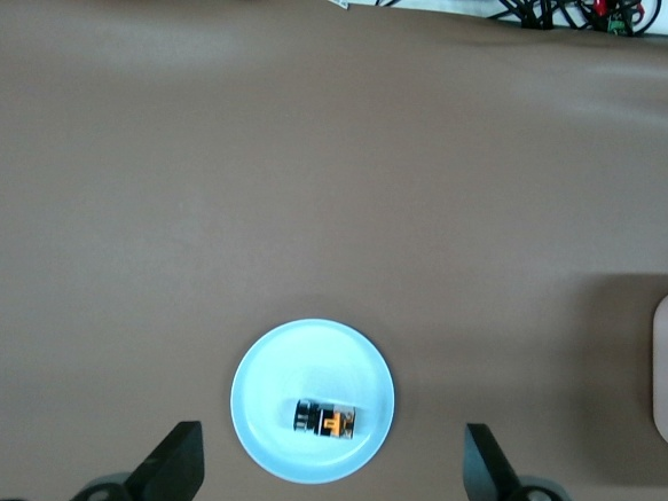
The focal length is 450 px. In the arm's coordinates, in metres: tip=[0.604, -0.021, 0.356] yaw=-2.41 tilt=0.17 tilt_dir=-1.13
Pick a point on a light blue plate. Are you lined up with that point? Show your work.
Light blue plate: at (320, 360)
Going straight down, the gripper lands at: (338, 356)
Error right in the picture ~ -0.021 m
Error up in the picture ~ -0.004 m
Picture right, in the arm's axes = (cos(yaw), sin(yaw)) = (cos(-2.41), sin(-2.41)) = (-0.744, -0.668)
Picture up, in the arm's axes = (-sin(yaw), cos(yaw)) = (0.668, -0.744)
Move = error right * picture right + error up * picture up = -0.021 * (-0.744, -0.668) + (-0.004) * (0.668, -0.744) = (0.013, 0.017) m
Goal = tip + move = (0.604, -0.021) + (0.013, 0.017) = (0.617, -0.004) m
Distance to move = sqrt(0.013**2 + 0.017**2) = 0.021 m
Lined up (within 0.02 m)? 0.021 >= 0.02, so no
